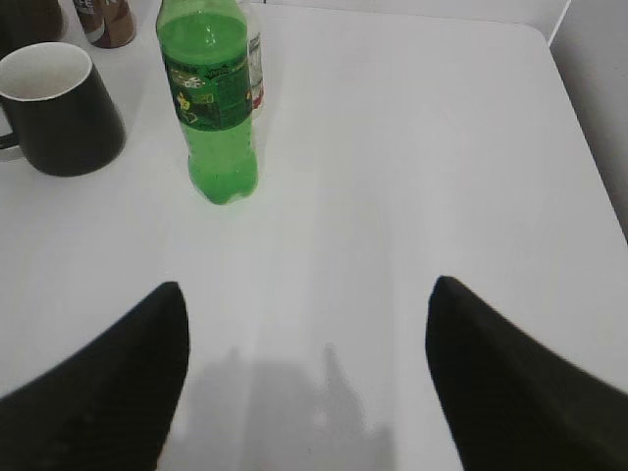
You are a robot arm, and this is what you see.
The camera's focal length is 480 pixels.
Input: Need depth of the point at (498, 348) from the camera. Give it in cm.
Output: The depth is 8.6 centimetres.
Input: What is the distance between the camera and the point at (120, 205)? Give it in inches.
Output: 16.4 inches or so.
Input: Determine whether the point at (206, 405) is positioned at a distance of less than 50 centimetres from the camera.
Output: Yes
